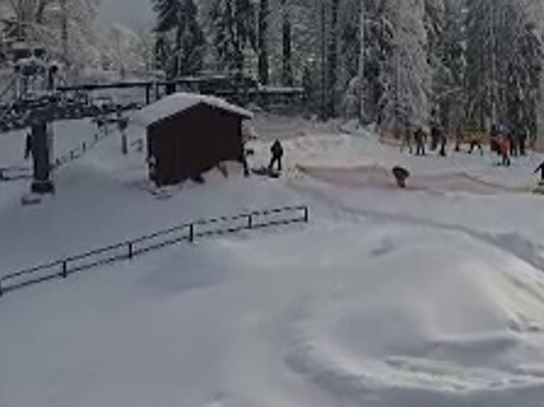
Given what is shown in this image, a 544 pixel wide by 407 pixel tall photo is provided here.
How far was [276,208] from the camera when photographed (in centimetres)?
3148

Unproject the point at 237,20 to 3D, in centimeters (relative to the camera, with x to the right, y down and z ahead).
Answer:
(-188, -1023, 5509)

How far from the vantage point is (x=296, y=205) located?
103 feet

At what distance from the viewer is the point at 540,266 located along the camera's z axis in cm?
2517

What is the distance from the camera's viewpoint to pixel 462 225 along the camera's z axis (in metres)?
29.0

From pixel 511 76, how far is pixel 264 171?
36665 millimetres

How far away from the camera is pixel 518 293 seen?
74.9 feet

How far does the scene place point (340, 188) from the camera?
3395 centimetres

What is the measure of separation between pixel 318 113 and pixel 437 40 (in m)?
12.0

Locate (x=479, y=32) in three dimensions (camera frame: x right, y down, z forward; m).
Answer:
(14.16, -11.64, 66.61)

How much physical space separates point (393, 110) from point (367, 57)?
10.4 ft

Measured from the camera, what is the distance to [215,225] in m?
30.1

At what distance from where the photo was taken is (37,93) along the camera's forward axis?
36.2 m

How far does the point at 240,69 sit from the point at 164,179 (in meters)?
23.2

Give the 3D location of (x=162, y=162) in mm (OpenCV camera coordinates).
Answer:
(-3714, -1442, 34133)

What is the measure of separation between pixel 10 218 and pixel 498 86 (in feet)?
136

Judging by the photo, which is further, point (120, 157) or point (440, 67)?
point (440, 67)

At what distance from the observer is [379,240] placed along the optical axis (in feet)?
88.6

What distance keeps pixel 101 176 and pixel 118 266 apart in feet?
29.4
